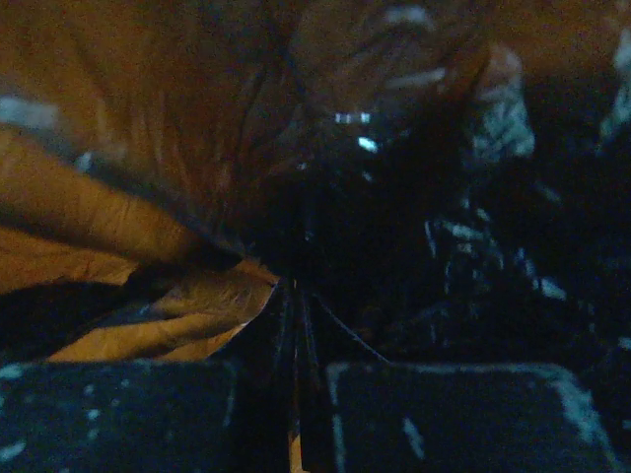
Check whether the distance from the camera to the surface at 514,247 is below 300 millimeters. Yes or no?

Yes.

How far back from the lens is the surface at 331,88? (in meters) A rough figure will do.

Roughly 0.14 meters.

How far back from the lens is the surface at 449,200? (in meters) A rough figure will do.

Roughly 0.15 meters.

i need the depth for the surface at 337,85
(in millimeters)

Roughly 143 millimeters.

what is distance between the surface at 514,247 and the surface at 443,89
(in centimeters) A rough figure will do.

Roughly 6 centimeters.

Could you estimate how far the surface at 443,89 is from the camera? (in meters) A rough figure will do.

Roughly 0.14 meters.

